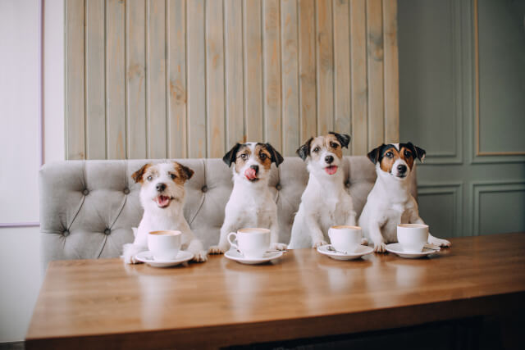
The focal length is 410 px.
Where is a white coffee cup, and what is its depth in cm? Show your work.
Pixel: (251, 242)
Endpoints: (228, 239), (269, 243)
Size in the image = sqrt((269 - 228)^2 + (243 - 239)^2) = 41 px
Real size ≈ 10.0 cm
Depth = focal length * real size / size in the image = 410 * 10.0 / 41 = 100.0 cm
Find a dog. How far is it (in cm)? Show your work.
Pixel: (322, 192)
Endpoints: (314, 247), (331, 132)
Size in the image = sqrt((331 - 314)^2 + (247 - 132)^2) = 116 px
Real size ≈ 35.4 cm
Depth = focal length * real size / size in the image = 410 * 35.4 / 116 = 125.1 cm
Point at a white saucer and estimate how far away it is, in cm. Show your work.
Pixel: (252, 261)
Endpoints: (224, 255), (282, 254)
Size in the image = sqrt((282 - 224)^2 + (255 - 254)^2) = 58 px
Real size ≈ 14.6 cm
Depth = focal length * real size / size in the image = 410 * 14.6 / 58 = 103.2 cm
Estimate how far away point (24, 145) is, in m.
1.586
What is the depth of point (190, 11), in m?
1.550
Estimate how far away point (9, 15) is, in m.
1.574
